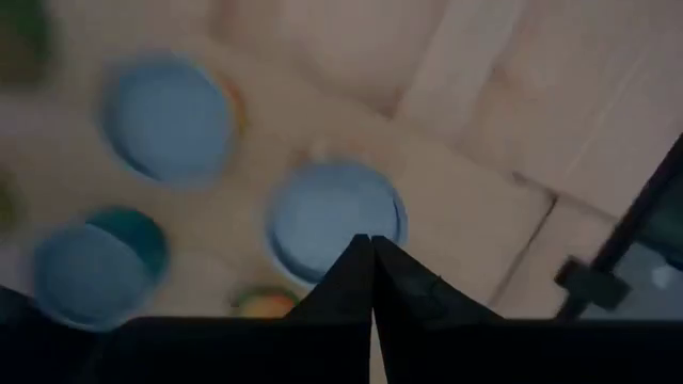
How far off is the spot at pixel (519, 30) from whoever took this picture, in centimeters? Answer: That's 22.2cm.
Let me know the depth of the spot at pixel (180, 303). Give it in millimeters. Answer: Roughly 221mm.
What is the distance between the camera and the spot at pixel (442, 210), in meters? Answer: Maybe 0.208m.
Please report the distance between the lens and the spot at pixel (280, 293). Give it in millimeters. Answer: Roughly 216mm from the viewpoint.
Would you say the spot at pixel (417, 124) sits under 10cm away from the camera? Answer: No.
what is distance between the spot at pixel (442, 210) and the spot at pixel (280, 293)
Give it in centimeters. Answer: Somewhere around 11.2cm.
